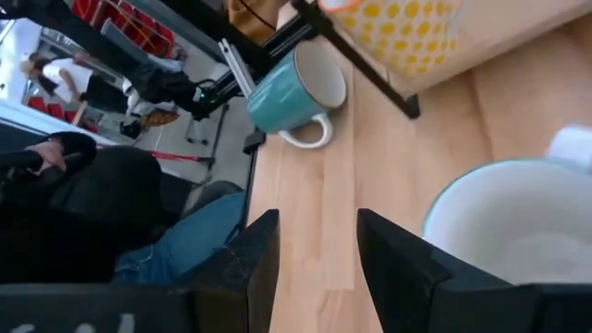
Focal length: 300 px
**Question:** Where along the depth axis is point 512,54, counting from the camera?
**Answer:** 10.7 inches

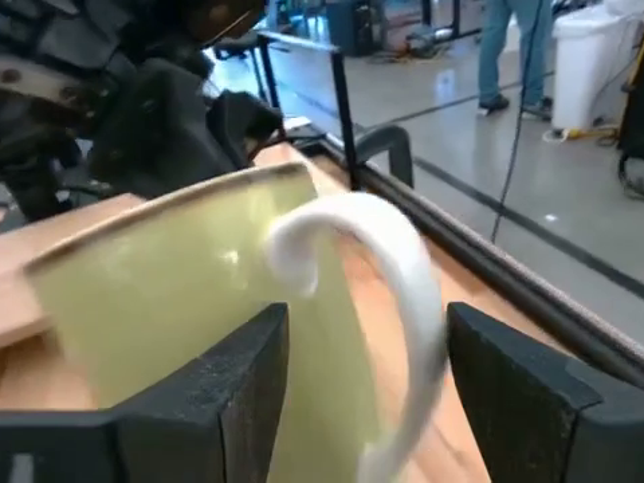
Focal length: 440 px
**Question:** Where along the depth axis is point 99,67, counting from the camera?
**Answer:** 6.5 inches

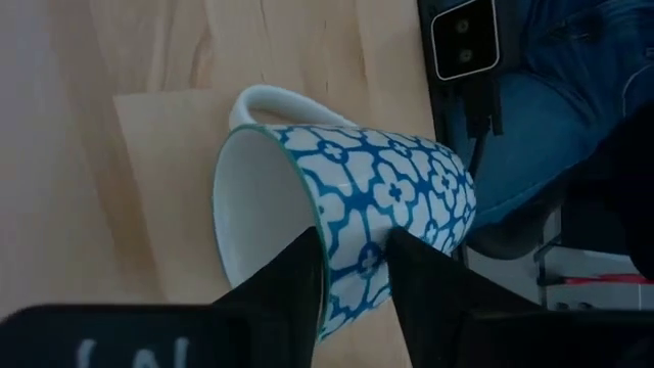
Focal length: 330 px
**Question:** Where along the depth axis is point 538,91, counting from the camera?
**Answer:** 16.6 inches

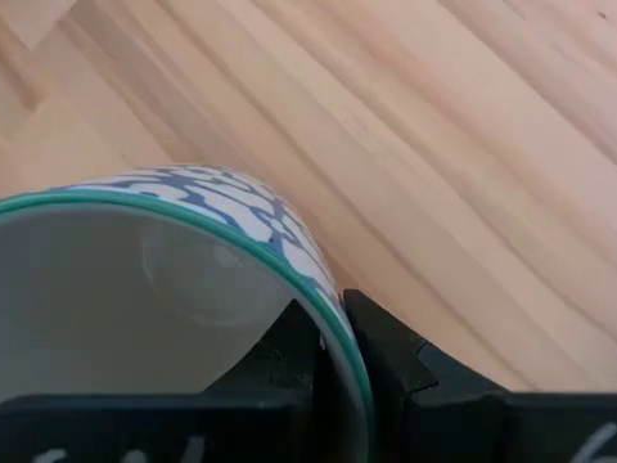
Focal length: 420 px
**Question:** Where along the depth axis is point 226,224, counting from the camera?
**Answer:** 2.8 inches

